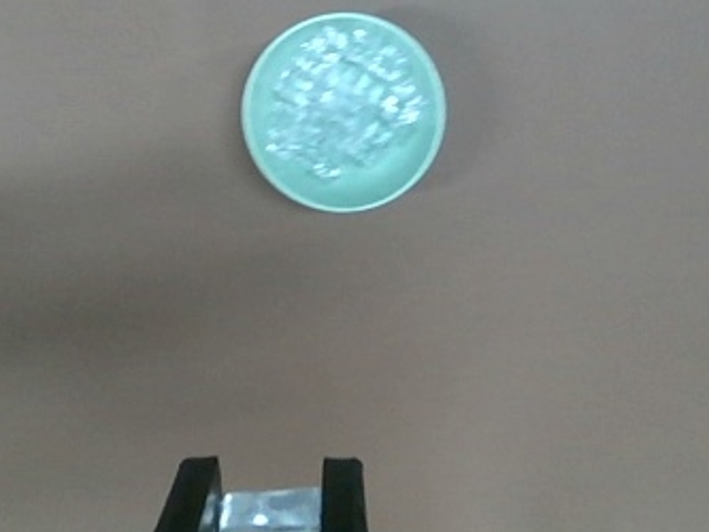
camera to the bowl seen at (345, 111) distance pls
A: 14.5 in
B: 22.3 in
B
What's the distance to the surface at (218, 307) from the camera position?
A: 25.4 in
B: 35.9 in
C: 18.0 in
A
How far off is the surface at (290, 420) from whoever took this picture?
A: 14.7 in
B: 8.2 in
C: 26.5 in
C
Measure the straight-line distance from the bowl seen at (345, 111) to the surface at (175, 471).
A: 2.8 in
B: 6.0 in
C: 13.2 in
C
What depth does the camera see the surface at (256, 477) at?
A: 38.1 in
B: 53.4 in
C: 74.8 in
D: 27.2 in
D
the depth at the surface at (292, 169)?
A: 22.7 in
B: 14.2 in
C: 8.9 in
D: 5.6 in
A
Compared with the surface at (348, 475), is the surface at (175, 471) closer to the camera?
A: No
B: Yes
A
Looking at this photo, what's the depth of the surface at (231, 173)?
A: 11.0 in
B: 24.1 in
B
